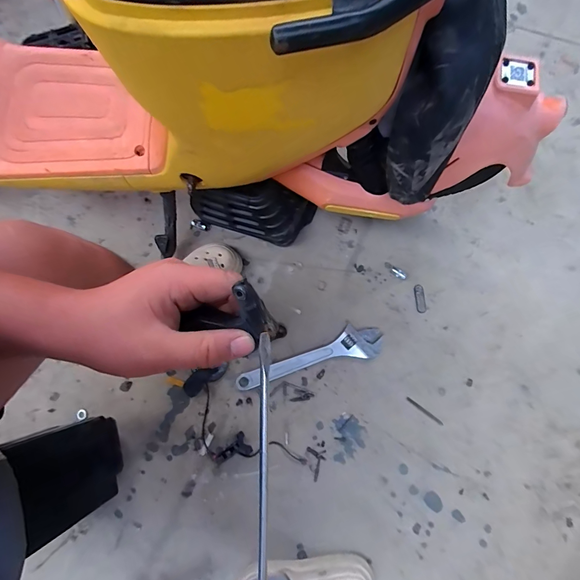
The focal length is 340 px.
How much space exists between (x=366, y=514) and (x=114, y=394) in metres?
0.62

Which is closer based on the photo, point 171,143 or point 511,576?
point 171,143

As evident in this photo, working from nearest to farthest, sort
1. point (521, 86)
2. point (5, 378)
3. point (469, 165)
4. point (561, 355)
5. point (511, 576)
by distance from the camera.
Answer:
point (5, 378)
point (521, 86)
point (469, 165)
point (511, 576)
point (561, 355)

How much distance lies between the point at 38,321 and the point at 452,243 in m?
0.88

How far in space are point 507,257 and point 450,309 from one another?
0.694 ft

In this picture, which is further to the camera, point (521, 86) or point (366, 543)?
point (366, 543)

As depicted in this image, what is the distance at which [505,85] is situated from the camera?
45.7 centimetres

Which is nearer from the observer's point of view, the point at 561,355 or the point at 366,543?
the point at 366,543

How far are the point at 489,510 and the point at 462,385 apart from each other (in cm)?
25.8

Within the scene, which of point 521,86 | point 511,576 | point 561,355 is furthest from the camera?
point 561,355

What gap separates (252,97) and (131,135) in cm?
35.6

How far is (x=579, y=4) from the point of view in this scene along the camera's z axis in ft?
3.48

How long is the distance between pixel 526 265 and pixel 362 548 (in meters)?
0.77

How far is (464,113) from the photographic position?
371mm

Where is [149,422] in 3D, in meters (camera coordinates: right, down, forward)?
(-0.318, 0.300, 0.759)

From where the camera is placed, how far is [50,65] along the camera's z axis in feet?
2.07

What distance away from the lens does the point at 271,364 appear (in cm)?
77.6

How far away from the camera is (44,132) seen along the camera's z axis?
24.52 inches

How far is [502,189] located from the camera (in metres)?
0.89

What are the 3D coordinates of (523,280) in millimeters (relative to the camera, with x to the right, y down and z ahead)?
(588, -25, 845)

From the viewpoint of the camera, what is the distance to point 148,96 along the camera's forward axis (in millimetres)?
404

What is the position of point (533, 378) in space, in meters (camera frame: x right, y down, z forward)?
(0.568, 0.206, 0.783)

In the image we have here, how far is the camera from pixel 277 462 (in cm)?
73.9
